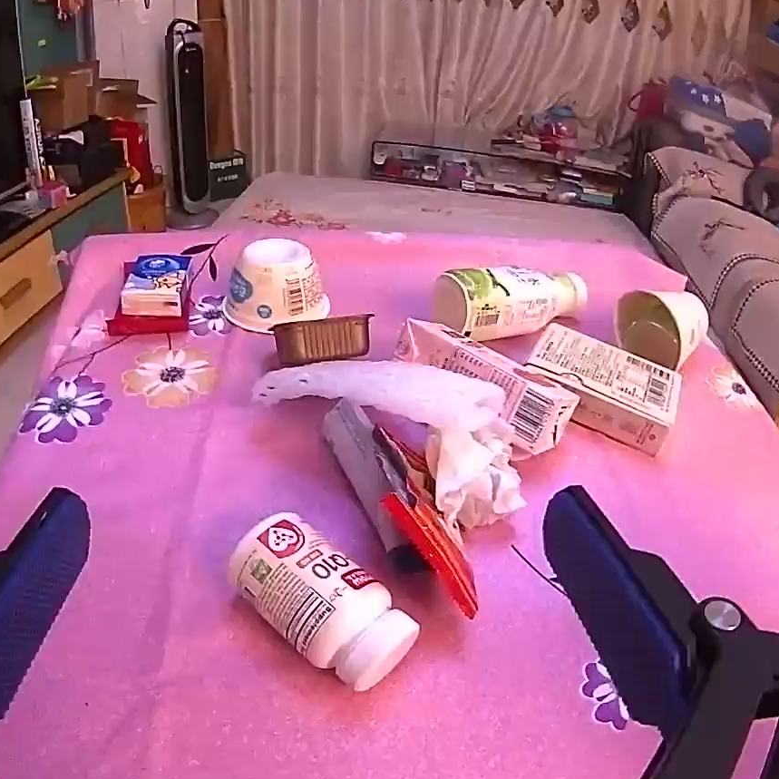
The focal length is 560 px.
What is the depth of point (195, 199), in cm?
254.9
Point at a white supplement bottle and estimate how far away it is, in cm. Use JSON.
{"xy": [331, 610], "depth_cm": 21.5}
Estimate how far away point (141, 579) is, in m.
0.271
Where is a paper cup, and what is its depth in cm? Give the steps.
Location: (276, 283)
Opposite edges: (226, 295), (318, 272)
Apparent size = sqrt((318 - 226)**2 + (295 - 272)**2) = 95 px
Actual size ~ 8.3 cm
Distance = focal length * actual size / apparent size = 560 * 8.3 / 95 = 48.9 cm
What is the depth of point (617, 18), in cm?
212.9
